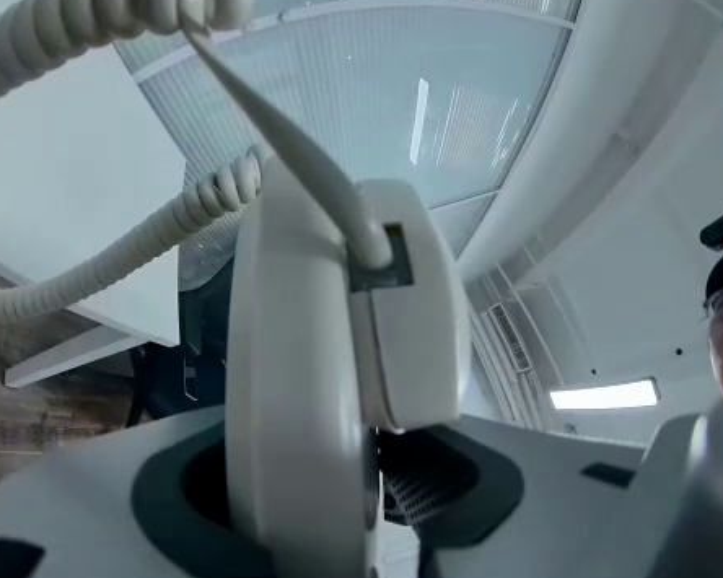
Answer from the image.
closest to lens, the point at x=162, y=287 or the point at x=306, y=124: the point at x=162, y=287
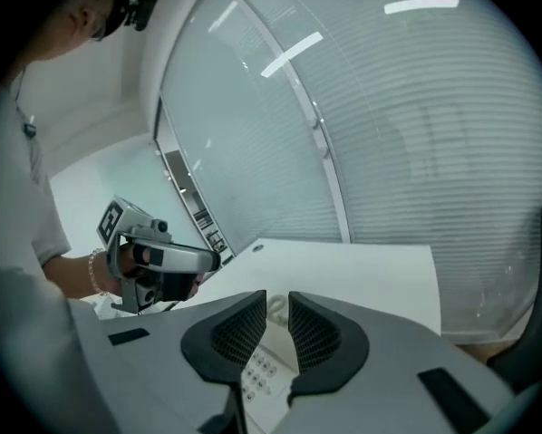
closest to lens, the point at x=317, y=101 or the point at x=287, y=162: the point at x=317, y=101
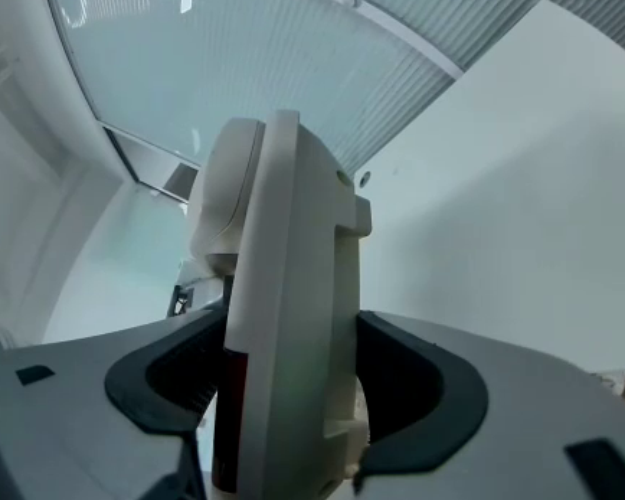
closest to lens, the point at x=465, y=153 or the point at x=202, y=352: the point at x=202, y=352
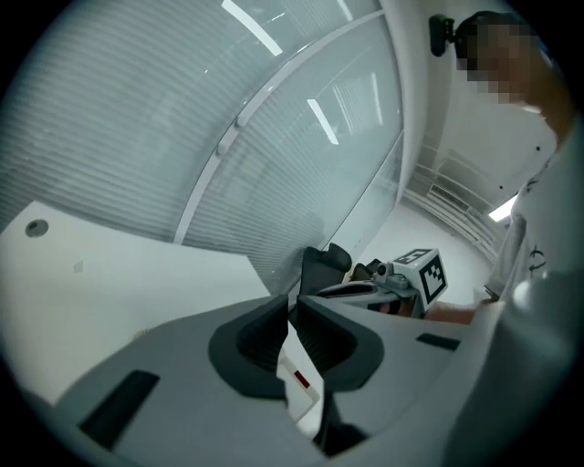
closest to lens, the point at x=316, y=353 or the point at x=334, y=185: the point at x=316, y=353
